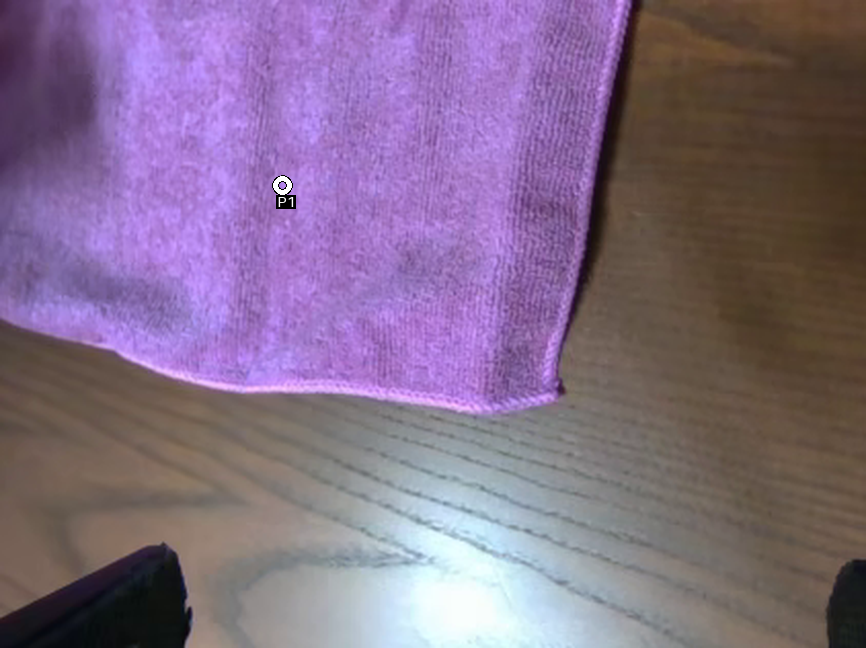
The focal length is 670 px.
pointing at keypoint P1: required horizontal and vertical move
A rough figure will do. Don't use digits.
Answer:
Left eight centimetres, up three centimetres
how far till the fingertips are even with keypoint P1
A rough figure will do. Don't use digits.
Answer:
Eighteen centimetres
